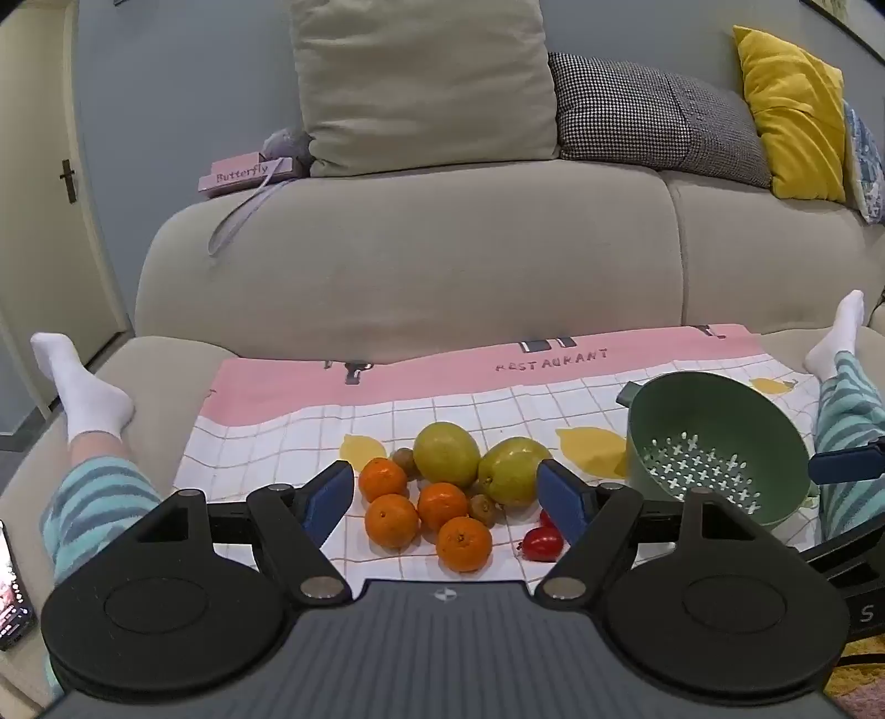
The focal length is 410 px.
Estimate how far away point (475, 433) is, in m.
0.443
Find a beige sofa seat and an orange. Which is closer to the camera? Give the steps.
Beige sofa seat: at (167, 375), depth ≈ 50.8 cm
Orange: at (462, 540), depth ≈ 29.3 cm
Compare the depths: 29.3 < 50.8
Answer: orange
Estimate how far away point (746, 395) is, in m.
0.348
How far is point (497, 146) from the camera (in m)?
0.585
